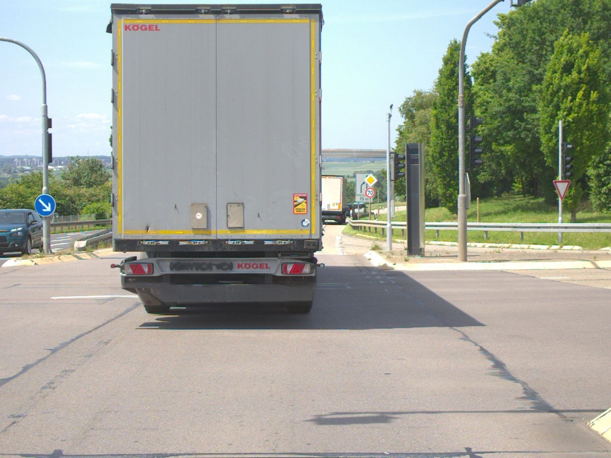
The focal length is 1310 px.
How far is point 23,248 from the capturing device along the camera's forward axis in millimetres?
40075

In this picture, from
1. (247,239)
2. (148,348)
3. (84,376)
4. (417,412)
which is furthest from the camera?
(247,239)

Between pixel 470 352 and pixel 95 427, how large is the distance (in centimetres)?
573

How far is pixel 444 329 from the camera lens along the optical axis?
16802 mm

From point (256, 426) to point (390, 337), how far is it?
651cm

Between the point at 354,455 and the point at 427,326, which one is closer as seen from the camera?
the point at 354,455

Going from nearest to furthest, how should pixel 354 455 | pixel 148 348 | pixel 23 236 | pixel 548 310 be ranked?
1. pixel 354 455
2. pixel 148 348
3. pixel 548 310
4. pixel 23 236

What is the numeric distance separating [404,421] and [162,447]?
6.43 feet

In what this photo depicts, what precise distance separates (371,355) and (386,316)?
535 centimetres

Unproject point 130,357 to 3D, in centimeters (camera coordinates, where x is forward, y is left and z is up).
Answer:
(1337, 179, -130)

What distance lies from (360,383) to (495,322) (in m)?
6.94

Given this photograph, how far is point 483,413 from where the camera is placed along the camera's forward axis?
988 cm

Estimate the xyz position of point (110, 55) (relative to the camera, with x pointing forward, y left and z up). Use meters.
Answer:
(15.22, 2.28, 2.02)

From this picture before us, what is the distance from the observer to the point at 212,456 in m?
8.05

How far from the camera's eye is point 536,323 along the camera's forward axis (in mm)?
17887

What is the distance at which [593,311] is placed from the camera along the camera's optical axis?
1984cm

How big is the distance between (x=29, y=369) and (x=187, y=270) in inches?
132

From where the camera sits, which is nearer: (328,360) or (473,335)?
(328,360)

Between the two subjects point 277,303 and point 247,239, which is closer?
point 247,239

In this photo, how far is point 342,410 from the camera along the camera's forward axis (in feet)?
32.5

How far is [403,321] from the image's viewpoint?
18.0m

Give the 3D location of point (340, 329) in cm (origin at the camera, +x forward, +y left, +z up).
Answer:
(1657, -45, -127)

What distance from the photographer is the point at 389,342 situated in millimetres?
15012
